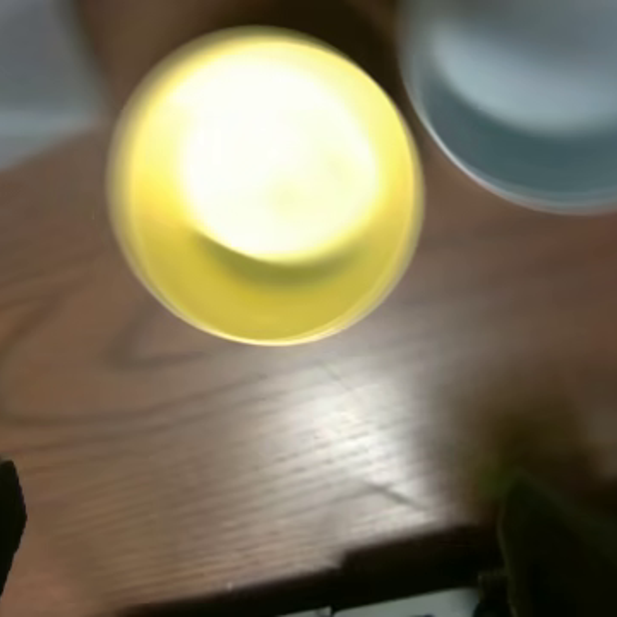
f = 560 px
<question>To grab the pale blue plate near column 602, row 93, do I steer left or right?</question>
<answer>Right, that's it.</answer>
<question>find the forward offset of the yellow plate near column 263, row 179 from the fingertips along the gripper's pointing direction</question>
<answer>Around 19.1 centimeters forward.</answer>
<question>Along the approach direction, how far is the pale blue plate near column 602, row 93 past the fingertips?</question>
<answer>Roughly 17.0 centimeters.</answer>
